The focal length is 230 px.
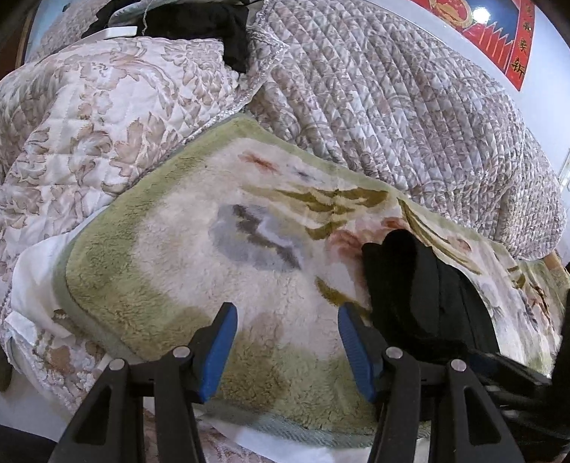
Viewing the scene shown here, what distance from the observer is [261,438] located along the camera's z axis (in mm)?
95

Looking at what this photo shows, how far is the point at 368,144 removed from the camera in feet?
1.611

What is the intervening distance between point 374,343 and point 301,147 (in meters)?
0.497

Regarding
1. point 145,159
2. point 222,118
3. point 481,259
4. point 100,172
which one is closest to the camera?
point 100,172

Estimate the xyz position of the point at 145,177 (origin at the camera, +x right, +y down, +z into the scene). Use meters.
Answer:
(-0.145, -0.058, 0.205)

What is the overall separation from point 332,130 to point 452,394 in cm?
52.7

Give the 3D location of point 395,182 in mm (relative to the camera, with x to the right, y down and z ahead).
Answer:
(276, -125, 527)

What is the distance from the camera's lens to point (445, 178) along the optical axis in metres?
0.489

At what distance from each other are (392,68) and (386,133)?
174 mm

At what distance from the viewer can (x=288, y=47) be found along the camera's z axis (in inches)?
15.68

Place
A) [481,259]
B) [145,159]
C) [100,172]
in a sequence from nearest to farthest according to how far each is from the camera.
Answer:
[100,172]
[145,159]
[481,259]

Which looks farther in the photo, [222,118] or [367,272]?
[222,118]

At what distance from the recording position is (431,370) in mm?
62

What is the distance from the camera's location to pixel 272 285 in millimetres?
177

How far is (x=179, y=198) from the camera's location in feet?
0.683

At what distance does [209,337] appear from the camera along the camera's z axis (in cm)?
8.2

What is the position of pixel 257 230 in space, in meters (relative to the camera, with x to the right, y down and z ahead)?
(-0.027, -0.001, 0.221)

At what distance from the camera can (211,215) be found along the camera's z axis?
213 millimetres

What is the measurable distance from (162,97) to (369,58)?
18.58 inches

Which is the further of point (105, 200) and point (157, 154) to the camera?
point (157, 154)

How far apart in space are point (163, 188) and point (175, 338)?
0.150 m

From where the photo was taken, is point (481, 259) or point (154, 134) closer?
point (154, 134)

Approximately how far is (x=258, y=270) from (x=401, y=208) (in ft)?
1.144
